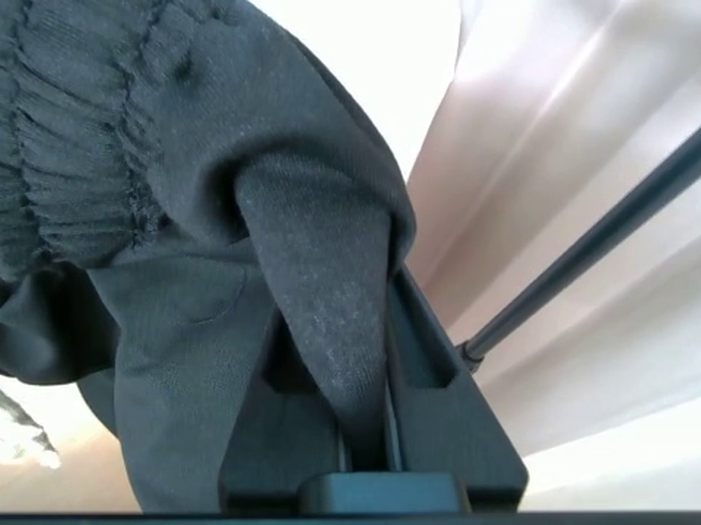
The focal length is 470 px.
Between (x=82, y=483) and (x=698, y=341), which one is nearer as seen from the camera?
(x=698, y=341)

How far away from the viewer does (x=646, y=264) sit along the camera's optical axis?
0.531 meters

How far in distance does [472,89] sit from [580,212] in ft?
0.566

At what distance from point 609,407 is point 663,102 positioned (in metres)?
0.397

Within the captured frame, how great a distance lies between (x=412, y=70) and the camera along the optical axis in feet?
1.517

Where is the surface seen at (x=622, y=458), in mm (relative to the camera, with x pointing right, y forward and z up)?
(357, 651, -259)

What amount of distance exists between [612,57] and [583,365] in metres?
0.386

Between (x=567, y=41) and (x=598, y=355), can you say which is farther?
(x=598, y=355)

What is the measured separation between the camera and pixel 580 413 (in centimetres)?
67.0

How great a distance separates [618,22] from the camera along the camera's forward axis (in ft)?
1.405

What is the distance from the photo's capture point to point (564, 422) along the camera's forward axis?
0.700 meters

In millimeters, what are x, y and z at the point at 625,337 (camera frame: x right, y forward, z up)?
(319, 578, -88)

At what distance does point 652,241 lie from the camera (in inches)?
20.22

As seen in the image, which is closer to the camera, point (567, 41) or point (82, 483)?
point (567, 41)

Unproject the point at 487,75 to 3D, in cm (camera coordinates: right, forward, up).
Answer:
(14.2, 50.8, 19.7)

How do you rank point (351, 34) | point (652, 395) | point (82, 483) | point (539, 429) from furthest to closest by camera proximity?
point (82, 483)
point (539, 429)
point (652, 395)
point (351, 34)

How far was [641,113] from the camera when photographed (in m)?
0.407

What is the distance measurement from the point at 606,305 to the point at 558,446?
0.260 metres

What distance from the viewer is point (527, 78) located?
507mm

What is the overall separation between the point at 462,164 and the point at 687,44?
0.274 metres

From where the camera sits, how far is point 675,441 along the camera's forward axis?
579 millimetres

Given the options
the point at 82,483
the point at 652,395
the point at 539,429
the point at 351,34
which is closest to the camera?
the point at 351,34

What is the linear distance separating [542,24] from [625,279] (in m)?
0.294
